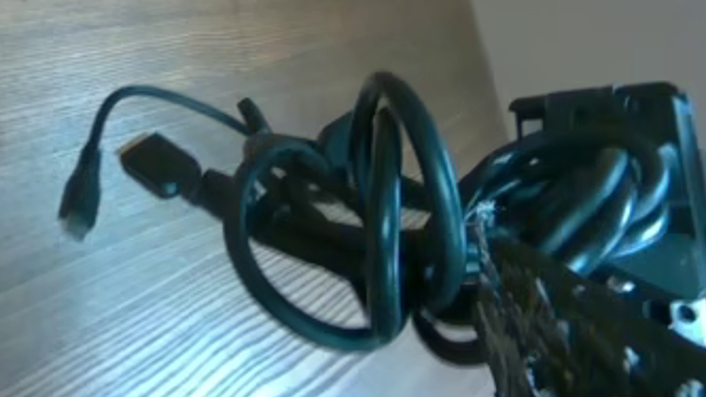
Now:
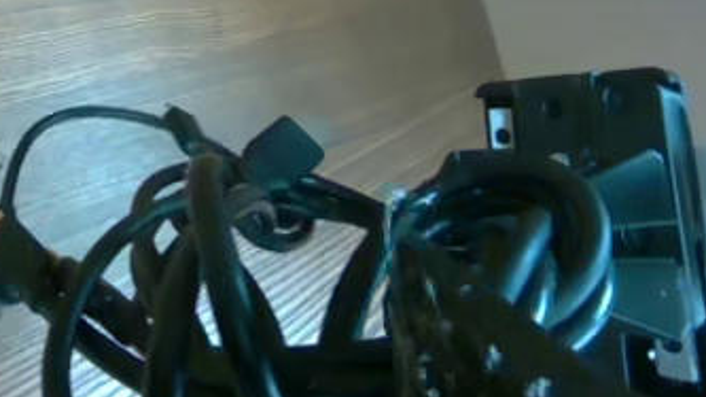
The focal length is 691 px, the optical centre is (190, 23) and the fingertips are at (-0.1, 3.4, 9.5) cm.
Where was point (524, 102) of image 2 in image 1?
[553, 113]
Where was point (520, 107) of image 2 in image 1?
[550, 117]
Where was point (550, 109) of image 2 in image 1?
[577, 117]
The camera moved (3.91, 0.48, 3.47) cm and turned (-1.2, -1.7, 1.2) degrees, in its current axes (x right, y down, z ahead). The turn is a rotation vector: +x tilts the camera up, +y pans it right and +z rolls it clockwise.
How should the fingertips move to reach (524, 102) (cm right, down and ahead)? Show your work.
Same point in image 1: (553, 113)
Lens distortion: small
With the camera's turn undone = (553, 113) rotated by (1.2, 1.7, -1.2) degrees = (580, 92)
Shift in x = 580 − 524 = 56 px
Pixels from centre = 580 − 190 = 390 px
Depth = (focal length × move right − pixels from centre × move ahead) ÷ shift = (691 × 3.91 − 390 × 3.47) ÷ 56 = (2701.81 − 1353.3) ÷ 56 = 1348.51 ÷ 56 = 24.1 cm
Right of the camera ≈ 11.8 cm
Down from the camera ≈ 2.8 cm
From the fingertips = (right, down, depth) − fingertips = (11.8, 2.8, 24.1) − (-0.1, 3.4, 9.5) = (11.9, -0.6, 14.6) cm
Between the fingers? no
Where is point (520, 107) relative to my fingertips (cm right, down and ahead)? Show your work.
Same point in image 1: (550, 117)
Lens distortion: small
With the camera's turn undone = (550, 117) rotated by (1.2, 1.7, -1.2) degrees = (577, 96)
Shift in x = 577 − 520 = 57 px
Pixels from centre = 577 − 190 = 387 px
Depth = (focal length × move right − pixels from centre × move ahead) ÷ shift = (691 × 3.91 − 387 × 3.47) ÷ 57 = (2701.81 − 1342.89) ÷ 57 = 1358.92 ÷ 57 = 23.8 cm
Right of the camera = (x − centre x) × depth ÷ focal length = (520 − 190) × 23.8 ÷ 691 = 11.4 cm
Down from the camera = (y − centre y) × depth ÷ focal length = (107 − 23) × 23.8 ÷ 691 = 2.9 cm
From the fingertips = (right, down, depth) − fingertips = (11.4, 2.9, 23.8) − (-0.1, 3.4, 9.5) = (11.5, -0.5, 14.3) cm
Between the fingers? no
